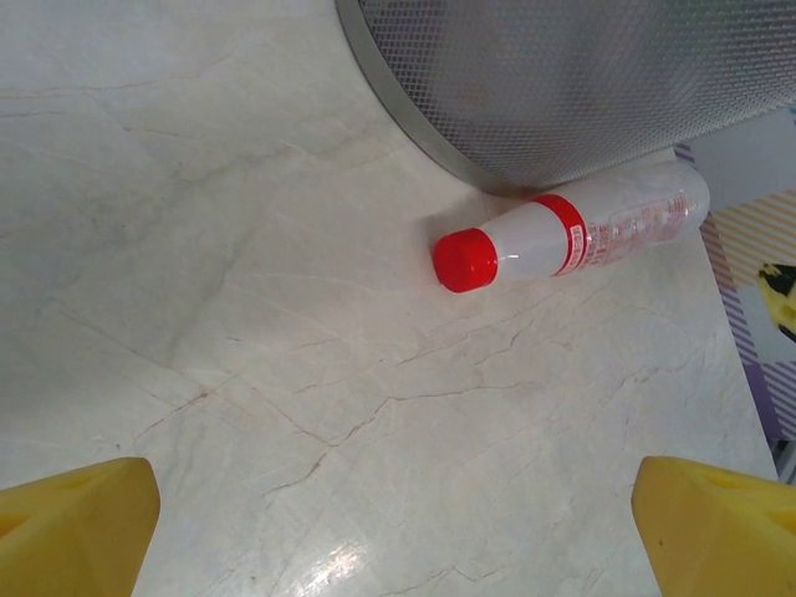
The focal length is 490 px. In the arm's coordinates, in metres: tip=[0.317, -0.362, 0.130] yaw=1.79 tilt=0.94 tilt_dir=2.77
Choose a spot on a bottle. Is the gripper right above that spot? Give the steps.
Bottle: at (592, 220)
Where the gripper would land: (214, 464)
Offset right in the image ≈ 0.170 m
Offset up in the image ≈ 0.121 m
Image right, in the arm's axes = (cos(yaw), sin(yaw)) = (cos(1.79), sin(1.79)) = (-0.217, 0.976)
Image up, in the arm's axes = (-sin(yaw), cos(yaw)) = (-0.976, -0.217)
Move = offset right × image right + offset up × image up = 0.170 × (-0.217, 0.976) + 0.121 × (-0.976, -0.217) = (-0.155, 0.140) m
Goal = tip + move = (0.317, -0.362) + (-0.155, 0.140) = (0.162, -0.222) m
Distance to move = √((-0.155)² + 0.140²) = 0.209 m
Lined up (within 0.02 m)? 0.209 ≥ 0.02, so no
